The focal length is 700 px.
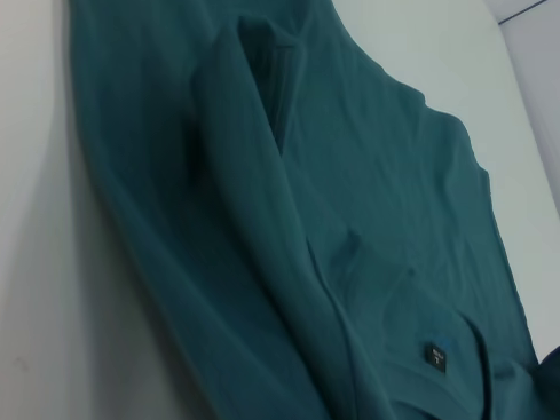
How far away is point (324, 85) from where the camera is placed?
454 millimetres

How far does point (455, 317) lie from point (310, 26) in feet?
0.68

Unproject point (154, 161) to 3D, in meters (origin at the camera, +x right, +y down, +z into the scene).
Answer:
(-0.049, -0.019, 0.271)

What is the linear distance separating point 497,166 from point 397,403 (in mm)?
485

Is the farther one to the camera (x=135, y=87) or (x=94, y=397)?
(x=135, y=87)

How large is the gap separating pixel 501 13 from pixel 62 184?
3.522 ft

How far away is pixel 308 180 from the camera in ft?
1.27

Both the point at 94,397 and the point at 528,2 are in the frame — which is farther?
the point at 528,2

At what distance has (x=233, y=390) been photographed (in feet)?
0.80

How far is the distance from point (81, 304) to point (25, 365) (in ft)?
0.10

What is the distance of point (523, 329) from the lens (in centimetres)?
61.0

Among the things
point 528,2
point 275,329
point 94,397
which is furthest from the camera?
point 528,2

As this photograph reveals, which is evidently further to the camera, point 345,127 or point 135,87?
point 345,127

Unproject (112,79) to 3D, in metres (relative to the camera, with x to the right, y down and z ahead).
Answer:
(-0.066, -0.051, 0.273)

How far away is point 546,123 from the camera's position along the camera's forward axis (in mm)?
1079

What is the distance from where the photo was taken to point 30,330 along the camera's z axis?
0.20 meters

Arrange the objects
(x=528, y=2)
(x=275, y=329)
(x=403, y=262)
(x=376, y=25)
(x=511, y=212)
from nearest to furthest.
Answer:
(x=275, y=329), (x=403, y=262), (x=376, y=25), (x=511, y=212), (x=528, y=2)

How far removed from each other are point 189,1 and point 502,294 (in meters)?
0.38

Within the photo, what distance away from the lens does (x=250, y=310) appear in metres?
0.27

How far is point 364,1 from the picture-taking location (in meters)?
0.61

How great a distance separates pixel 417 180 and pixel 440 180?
0.147ft

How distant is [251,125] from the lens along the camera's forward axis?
0.28 metres

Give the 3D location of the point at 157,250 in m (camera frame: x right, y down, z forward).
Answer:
(-0.043, 0.014, 0.243)
